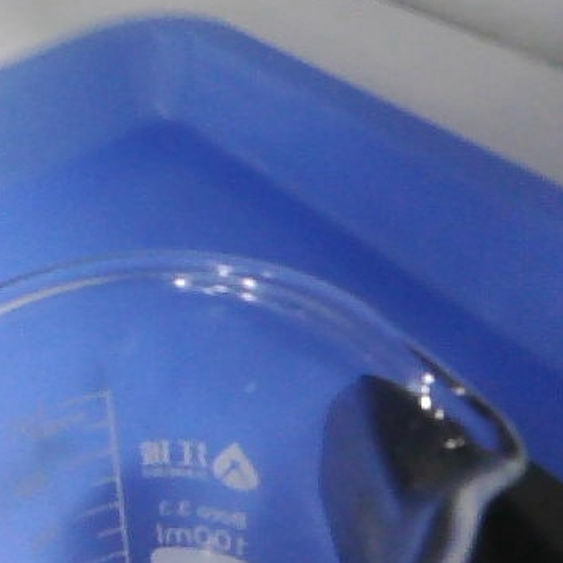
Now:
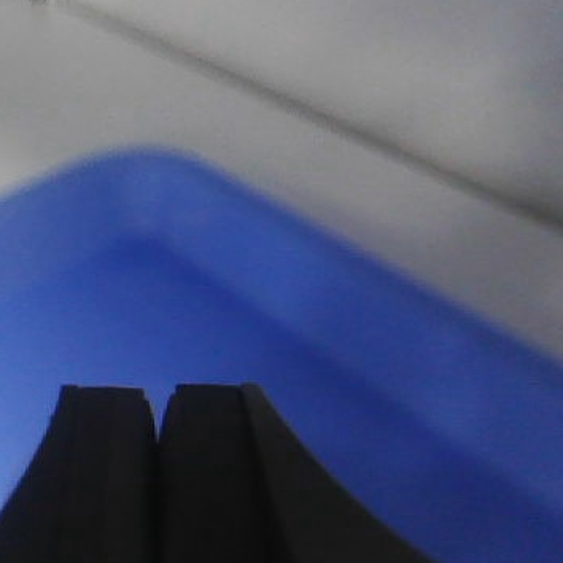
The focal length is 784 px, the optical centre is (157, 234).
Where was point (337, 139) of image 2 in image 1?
[387, 12]
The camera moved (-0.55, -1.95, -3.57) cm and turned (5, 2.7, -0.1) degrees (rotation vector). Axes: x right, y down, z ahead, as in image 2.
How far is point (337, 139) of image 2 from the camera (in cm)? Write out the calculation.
Same point in image 1: (387, 12)
Lens distortion: small
Without the rotation = (387, 12) rotated by (-5, -2.7, 0.1) degrees = (343, 87)
Parallax in y = 87 - 139 = -52 px
Pixels from centre = 87 - 234 = -147 px
Depth = (focal length * move down - pixels from centre * move ahead) / parallax = (784 * (-1.95) - (-147) * (-3.57)) / (-52) = (-1528.8 - 524.79) / (-52) = -2053.59 / (-52) = 39.5 cm
